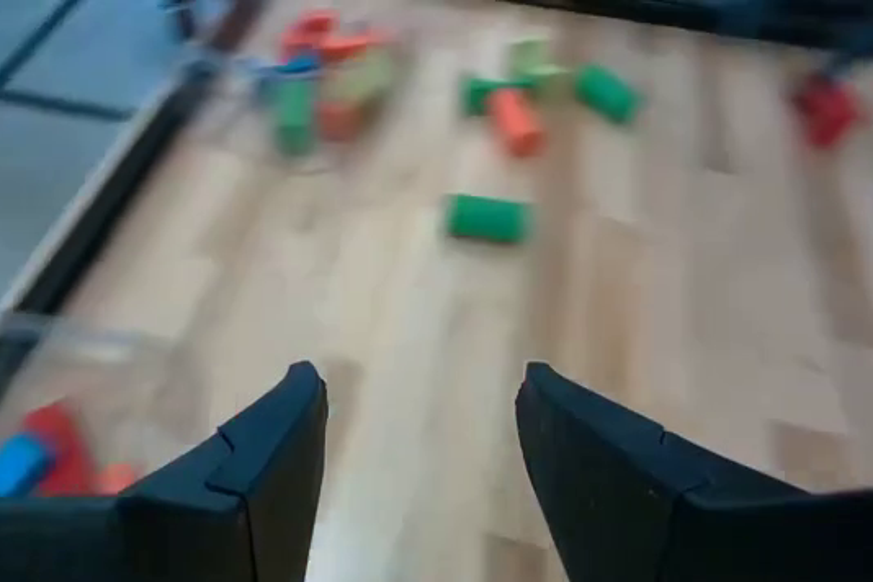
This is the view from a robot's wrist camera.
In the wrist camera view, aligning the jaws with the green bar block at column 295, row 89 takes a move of 7.7 centimeters left and 7.1 centimeters up.
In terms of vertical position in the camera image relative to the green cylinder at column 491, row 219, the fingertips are further down.
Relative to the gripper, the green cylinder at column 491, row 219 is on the right.
